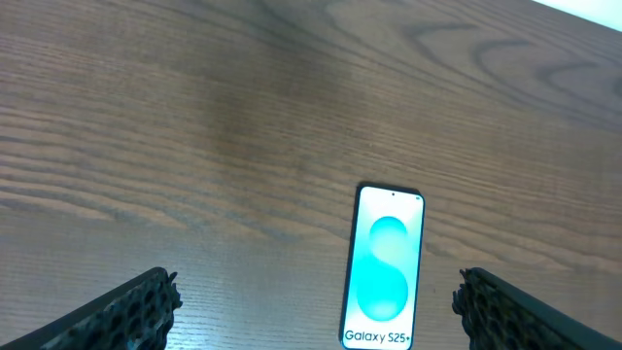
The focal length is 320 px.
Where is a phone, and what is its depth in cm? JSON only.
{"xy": [379, 307], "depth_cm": 30.4}
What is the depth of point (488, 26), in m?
0.396
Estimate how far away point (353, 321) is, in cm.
29.7
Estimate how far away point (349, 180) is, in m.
0.321
